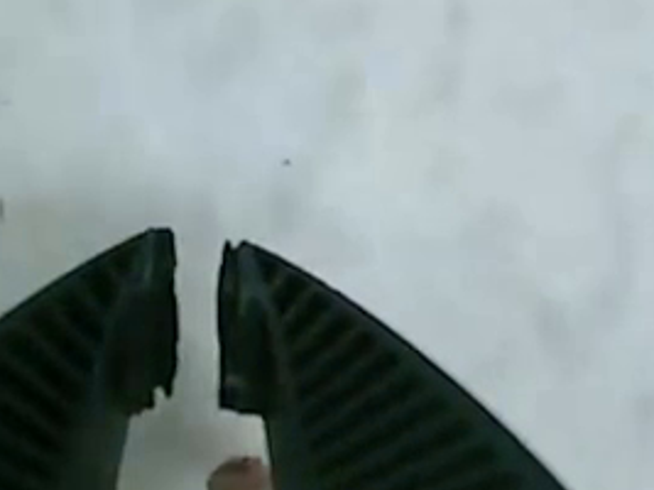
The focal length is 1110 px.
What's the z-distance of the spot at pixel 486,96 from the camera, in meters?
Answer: 0.159 meters
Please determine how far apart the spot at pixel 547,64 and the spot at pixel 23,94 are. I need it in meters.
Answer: 0.075 meters
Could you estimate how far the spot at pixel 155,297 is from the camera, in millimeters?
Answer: 123 millimeters
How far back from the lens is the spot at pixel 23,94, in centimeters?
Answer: 15.5 centimeters
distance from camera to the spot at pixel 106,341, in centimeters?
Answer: 11.4 centimeters
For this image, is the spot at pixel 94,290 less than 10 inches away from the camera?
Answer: Yep
